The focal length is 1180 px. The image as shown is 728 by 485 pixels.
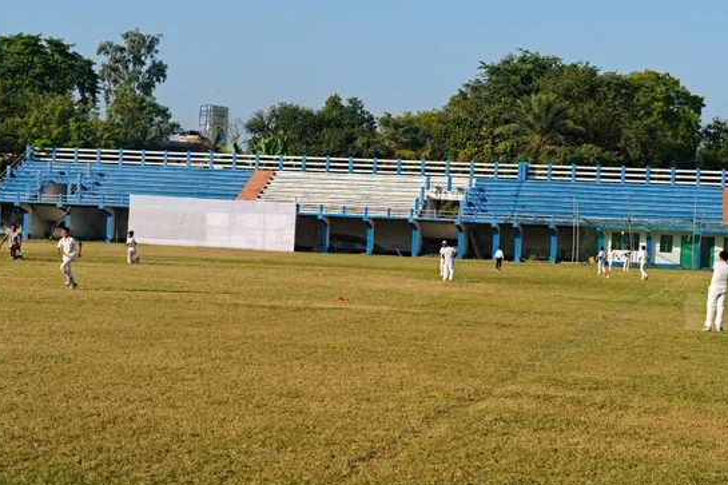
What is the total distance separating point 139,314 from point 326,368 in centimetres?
745

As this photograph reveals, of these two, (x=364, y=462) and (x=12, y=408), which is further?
(x=12, y=408)

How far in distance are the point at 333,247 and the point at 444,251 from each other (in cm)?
3181

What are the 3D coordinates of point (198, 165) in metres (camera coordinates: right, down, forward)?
(-10.77, -5.04, 76.90)

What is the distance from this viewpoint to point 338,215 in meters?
65.1

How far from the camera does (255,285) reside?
3136 cm

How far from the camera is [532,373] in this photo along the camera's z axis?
1528 centimetres

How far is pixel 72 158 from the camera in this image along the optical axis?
7815 centimetres

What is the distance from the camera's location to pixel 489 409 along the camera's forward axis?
12268 mm

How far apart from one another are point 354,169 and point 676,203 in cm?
2305

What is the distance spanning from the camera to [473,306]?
26.7 metres

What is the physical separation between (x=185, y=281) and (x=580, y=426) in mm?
21769

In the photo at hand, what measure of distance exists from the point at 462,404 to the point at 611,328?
10650 mm

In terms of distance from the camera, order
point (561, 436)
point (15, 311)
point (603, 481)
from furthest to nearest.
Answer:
1. point (15, 311)
2. point (561, 436)
3. point (603, 481)

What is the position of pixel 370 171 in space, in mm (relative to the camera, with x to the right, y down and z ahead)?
(421, -4459, 74450)

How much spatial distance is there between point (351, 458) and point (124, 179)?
65642mm

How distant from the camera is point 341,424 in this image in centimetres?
1111

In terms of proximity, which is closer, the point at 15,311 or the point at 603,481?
the point at 603,481

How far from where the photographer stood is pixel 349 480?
9.00 meters

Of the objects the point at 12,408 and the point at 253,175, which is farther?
the point at 253,175

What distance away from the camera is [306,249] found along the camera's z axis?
68.8 meters

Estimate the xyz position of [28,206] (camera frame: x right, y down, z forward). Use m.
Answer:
(-19.86, -2.14, 70.02)

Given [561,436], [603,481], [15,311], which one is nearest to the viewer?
[603,481]
